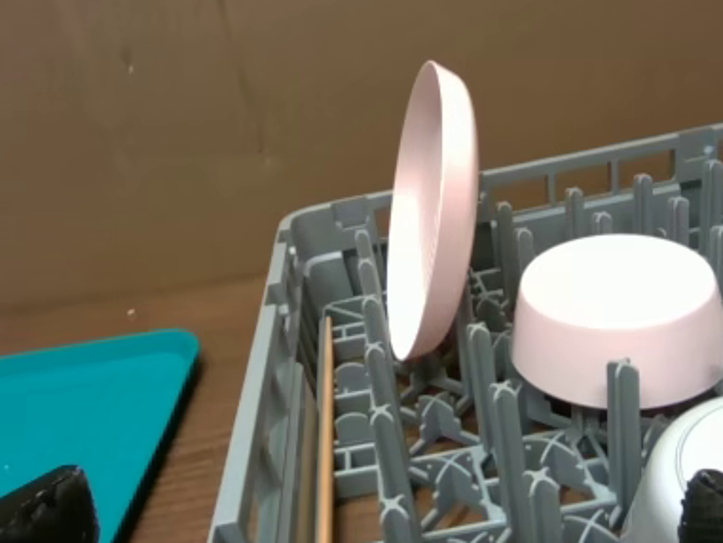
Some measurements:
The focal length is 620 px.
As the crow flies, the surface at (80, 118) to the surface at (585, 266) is 0.50 m.
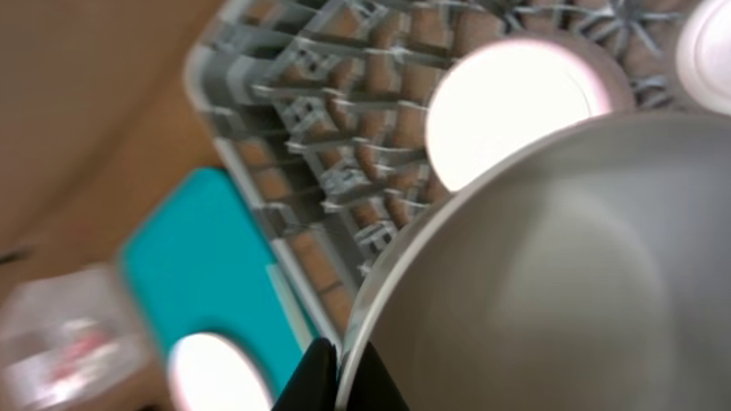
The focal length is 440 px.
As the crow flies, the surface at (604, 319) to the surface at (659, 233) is 0.03 m.
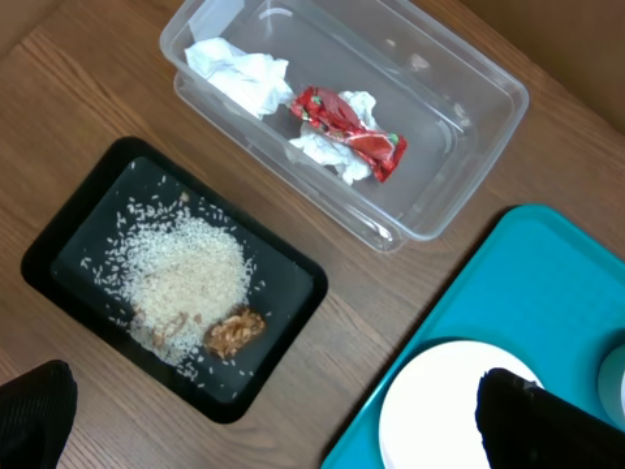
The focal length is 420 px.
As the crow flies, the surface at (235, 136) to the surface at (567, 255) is 0.40 m.
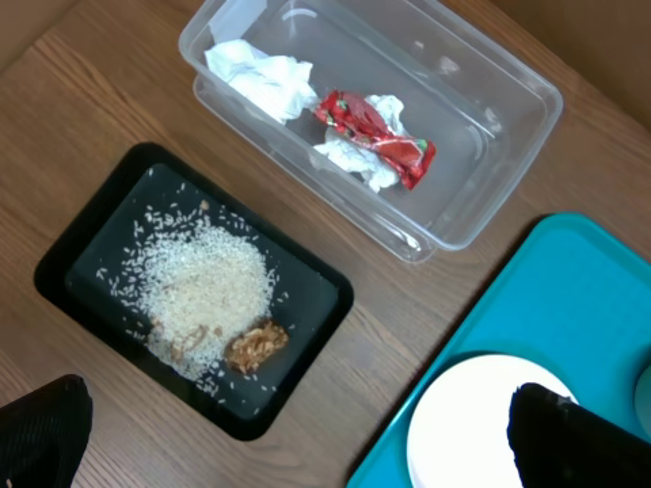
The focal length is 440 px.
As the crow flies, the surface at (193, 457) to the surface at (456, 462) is 0.27 m.
